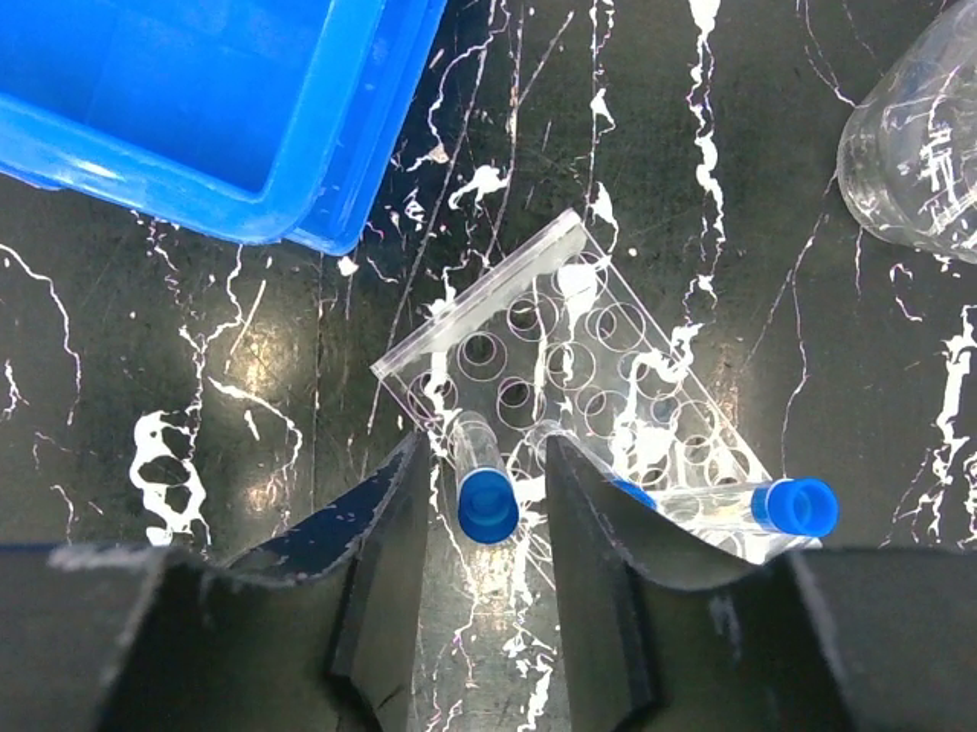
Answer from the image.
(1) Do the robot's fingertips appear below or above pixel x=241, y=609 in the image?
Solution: In the image, the robot's fingertips are above pixel x=241, y=609.
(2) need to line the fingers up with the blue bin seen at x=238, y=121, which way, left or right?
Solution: Left for the blue bin.
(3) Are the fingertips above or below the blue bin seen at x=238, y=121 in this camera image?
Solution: In the camera image, the fingertips are below the blue bin seen at x=238, y=121.
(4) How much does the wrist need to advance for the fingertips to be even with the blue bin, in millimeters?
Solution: Around 109 millimetres forward.
